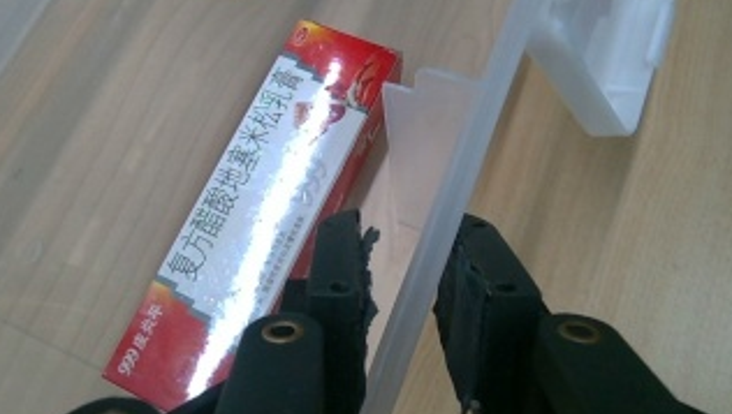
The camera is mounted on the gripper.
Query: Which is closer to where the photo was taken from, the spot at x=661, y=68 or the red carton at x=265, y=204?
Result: the red carton at x=265, y=204
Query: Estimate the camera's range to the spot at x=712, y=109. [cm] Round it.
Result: ~20 cm
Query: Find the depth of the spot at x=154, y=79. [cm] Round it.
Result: ~22 cm
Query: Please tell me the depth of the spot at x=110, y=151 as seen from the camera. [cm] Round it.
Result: ~21 cm
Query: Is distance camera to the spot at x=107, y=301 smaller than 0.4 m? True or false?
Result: true
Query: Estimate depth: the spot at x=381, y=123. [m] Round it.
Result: ~0.19 m
